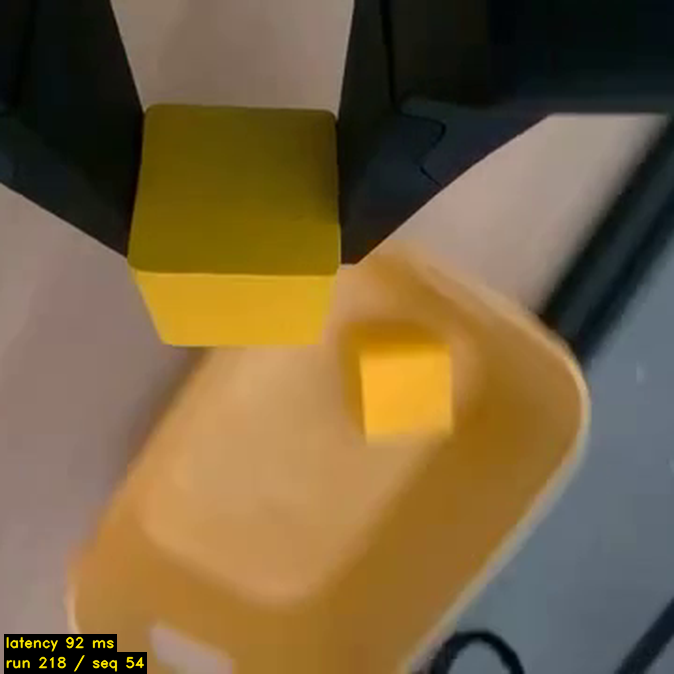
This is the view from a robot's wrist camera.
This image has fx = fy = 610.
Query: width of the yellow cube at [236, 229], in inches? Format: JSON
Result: {"value_in": 1.2}
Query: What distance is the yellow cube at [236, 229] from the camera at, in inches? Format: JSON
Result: {"value_in": 3.3}
